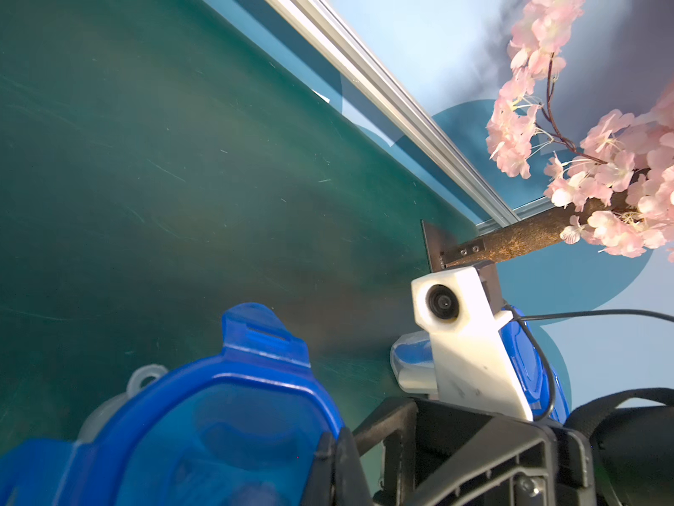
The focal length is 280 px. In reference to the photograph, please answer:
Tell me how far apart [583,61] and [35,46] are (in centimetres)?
57.6

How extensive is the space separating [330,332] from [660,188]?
0.39m

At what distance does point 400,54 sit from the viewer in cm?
38.0

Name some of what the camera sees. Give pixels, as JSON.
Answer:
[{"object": "blue lid", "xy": [215, 429]}]

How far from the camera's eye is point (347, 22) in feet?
1.10

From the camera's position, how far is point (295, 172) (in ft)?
0.98

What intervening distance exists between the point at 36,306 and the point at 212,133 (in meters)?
0.16

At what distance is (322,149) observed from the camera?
33.5 centimetres

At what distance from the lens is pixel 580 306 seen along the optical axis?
1.935ft

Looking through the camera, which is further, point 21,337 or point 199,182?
point 199,182

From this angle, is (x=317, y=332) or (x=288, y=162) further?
(x=288, y=162)

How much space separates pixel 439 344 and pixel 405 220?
0.980 feet

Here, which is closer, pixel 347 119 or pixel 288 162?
pixel 288 162

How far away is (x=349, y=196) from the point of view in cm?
34.8

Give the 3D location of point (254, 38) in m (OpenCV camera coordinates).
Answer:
(-0.086, -0.206, 0.307)

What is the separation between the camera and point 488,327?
0.418ft

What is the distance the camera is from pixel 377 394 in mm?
295

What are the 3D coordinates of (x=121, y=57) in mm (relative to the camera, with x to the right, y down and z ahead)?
(-155, -131, 211)
